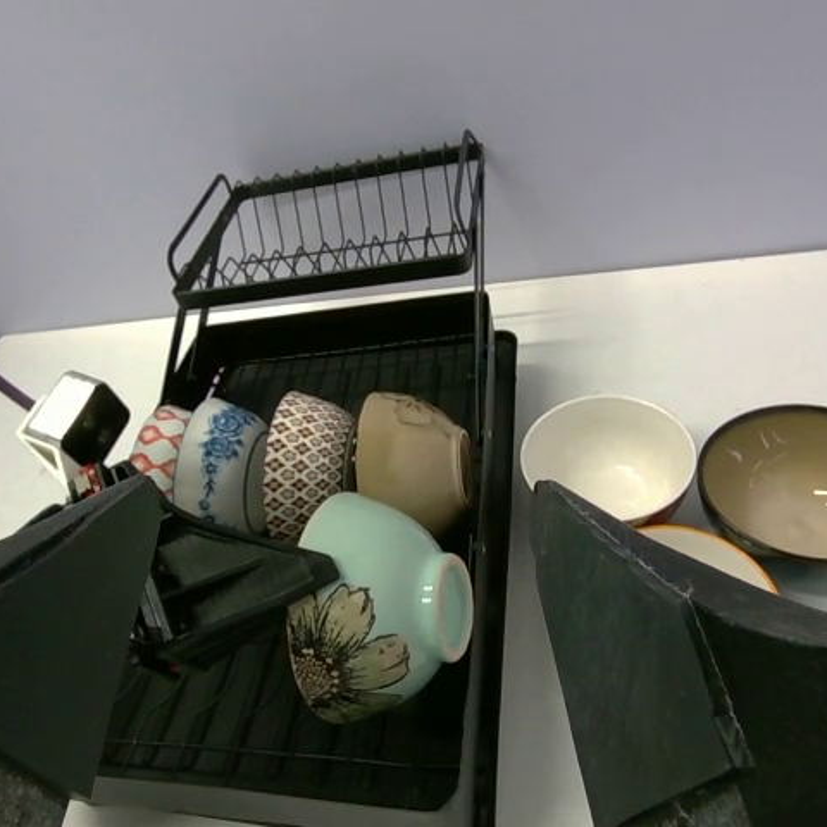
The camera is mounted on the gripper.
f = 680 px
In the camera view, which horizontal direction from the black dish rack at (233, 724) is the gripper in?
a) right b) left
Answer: a
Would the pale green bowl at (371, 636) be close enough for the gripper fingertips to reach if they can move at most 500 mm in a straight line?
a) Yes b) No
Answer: a
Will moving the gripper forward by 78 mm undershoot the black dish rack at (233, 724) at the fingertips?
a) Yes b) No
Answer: b
